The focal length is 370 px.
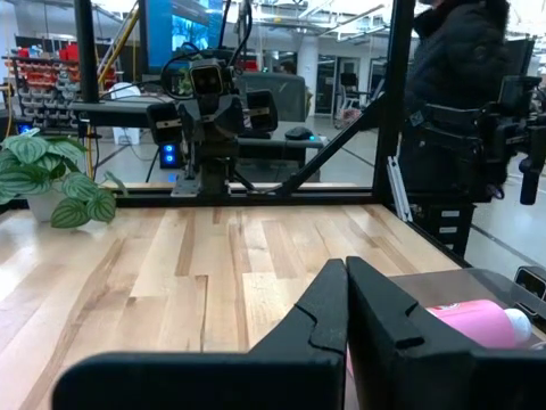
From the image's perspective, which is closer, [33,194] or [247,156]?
[33,194]

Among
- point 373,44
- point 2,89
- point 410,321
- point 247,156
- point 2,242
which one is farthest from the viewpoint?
point 2,89

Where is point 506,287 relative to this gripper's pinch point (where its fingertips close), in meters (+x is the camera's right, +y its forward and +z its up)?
(0.269, 0.321, -0.082)

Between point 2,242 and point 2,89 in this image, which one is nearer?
point 2,242

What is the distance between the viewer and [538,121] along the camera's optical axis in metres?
0.652

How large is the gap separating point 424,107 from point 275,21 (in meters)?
3.534

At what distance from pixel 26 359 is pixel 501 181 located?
0.883m

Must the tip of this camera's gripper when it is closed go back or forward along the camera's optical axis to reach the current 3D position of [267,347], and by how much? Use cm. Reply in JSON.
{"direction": "back", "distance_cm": 4.9}

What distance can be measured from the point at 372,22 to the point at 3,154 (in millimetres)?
3985

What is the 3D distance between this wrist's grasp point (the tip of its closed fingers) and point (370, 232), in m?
0.552

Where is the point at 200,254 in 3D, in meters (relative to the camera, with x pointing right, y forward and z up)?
(-0.104, 0.548, -0.072)

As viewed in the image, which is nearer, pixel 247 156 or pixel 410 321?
pixel 410 321

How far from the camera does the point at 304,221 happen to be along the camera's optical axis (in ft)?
2.252

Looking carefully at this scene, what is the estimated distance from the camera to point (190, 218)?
691 millimetres

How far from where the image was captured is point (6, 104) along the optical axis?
4.498 m

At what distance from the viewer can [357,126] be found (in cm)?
74.8

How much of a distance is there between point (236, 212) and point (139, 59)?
0.568m

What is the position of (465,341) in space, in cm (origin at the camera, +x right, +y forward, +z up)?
(3.2, 5.9, -2.3)

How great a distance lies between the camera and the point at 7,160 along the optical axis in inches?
23.74

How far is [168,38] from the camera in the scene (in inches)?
42.54

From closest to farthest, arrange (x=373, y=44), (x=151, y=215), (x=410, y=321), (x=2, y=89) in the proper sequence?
(x=410, y=321) < (x=151, y=215) < (x=373, y=44) < (x=2, y=89)

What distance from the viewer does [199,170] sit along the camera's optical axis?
0.782 metres

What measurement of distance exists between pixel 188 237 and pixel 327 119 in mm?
3658

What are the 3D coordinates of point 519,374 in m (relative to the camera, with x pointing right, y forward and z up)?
(0.024, 0.033, -0.016)

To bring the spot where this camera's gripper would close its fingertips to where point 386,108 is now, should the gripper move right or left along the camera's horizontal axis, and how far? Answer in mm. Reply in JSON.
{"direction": "right", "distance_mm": 213}

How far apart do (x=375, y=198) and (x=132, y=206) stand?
1.643 ft

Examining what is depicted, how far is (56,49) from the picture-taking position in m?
4.604
